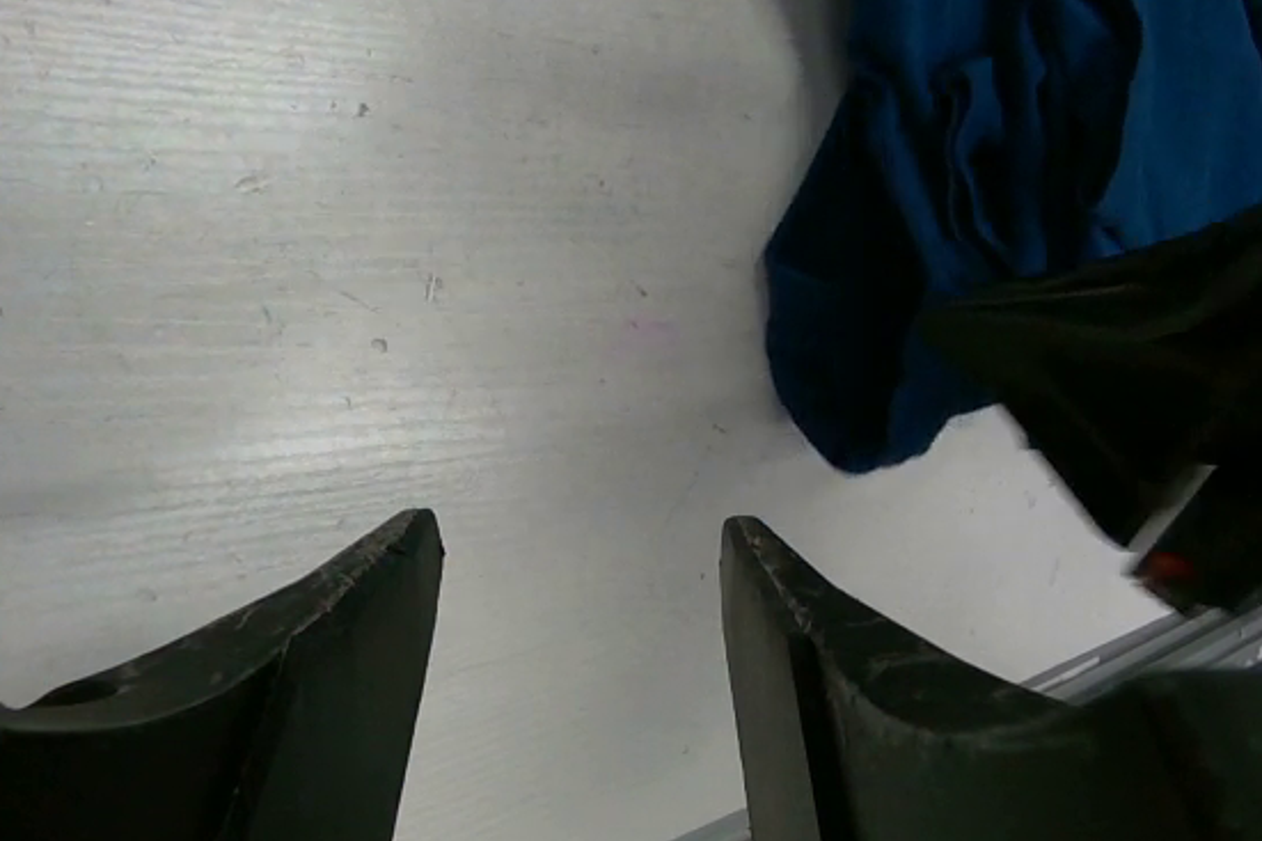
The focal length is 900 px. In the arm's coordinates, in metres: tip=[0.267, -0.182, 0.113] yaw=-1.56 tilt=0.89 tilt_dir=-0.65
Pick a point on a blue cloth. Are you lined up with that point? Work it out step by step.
Blue cloth: at (1079, 85)
Going straight down, the gripper lands at: (357, 431)
Error right in the picture ≈ 0.220 m
Error up in the picture ≈ 0.094 m
Picture right, in the arm's axes = (cos(yaw), sin(yaw)) = (cos(-1.56), sin(-1.56)) = (0.011, -1.000)
Picture up, in the arm's axes = (-sin(yaw), cos(yaw)) = (1.000, 0.011)
Move = error right * picture right + error up * picture up = 0.220 * (0.011, -1.000) + 0.094 * (1.000, 0.011) = (0.096, -0.219) m
Goal = tip + move = (0.267, -0.182) + (0.096, -0.219) = (0.363, -0.401) m
Distance to move = sqrt(0.096^2 + (-0.219)^2) = 0.239 m
Lined up (within 0.02 m)? 0.239 >= 0.02, so no
